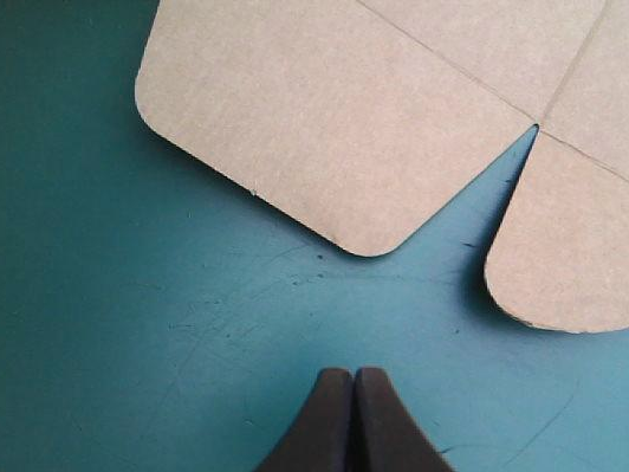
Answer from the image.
In this image, is the smooth teal-green cover near (159, 318) less than 10cm from the tips of the fingers? Reply YES or NO.
NO
